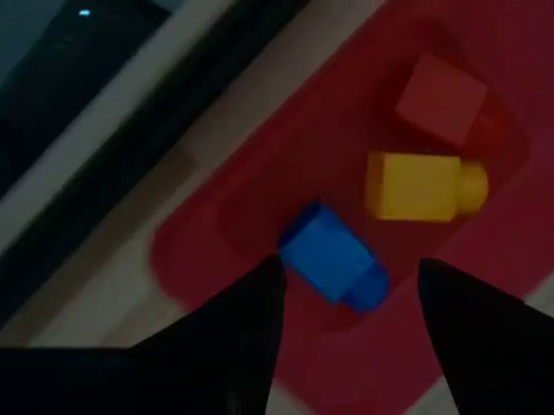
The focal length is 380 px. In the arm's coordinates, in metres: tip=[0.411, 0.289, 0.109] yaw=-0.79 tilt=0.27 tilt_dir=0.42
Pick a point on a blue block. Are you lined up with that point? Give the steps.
Blue block: pixel (324, 253)
Where the gripper would land: (332, 239)
Gap right in the image ≈ -0.004 m
Gap up in the image ≈ -0.006 m
Image right, in the arm's axes = (cos(yaw), sin(yaw)) = (cos(-0.79), sin(-0.79)) = (0.704, -0.710)
Image up, in the arm's axes = (-sin(yaw), cos(yaw)) = (0.710, 0.704)
Move = gap right · image right + gap up · image up = -0.004 · (0.704, -0.710) + (-0.006) · (0.710, 0.704) = (-0.007, -0.001) m
Target = tip + move = (0.411, 0.289) + (-0.007, -0.001) = (0.404, 0.288) m
Distance to move = √((-0.007)² + (-0.001)²) = 0.007 m
Lined up (within 0.02 m)? 0.007 < 0.02, so yes
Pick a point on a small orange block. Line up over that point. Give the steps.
Small orange block: pixel (440, 104)
Where the gripper would land: (332, 239)
Gap right in the image ≈ 0.049 m
Gap up in the image ≈ 0.061 m
Image right, in the arm's axes = (cos(yaw), sin(yaw)) = (cos(-0.79), sin(-0.79)) = (0.704, -0.710)
Image up, in the arm's axes = (-sin(yaw), cos(yaw)) = (0.710, 0.704)
Move = gap right · image right + gap up · image up = 0.049 · (0.704, -0.710) + 0.061 · (0.710, 0.704) = (0.078, 0.008) m
Target = tip + move = (0.411, 0.289) + (0.078, 0.008) = (0.489, 0.297) m
Distance to move = √(0.078² + 0.008²) = 0.078 m
Lined up to begin with (within 0.02 m)? 0.078 ≥ 0.02, so no
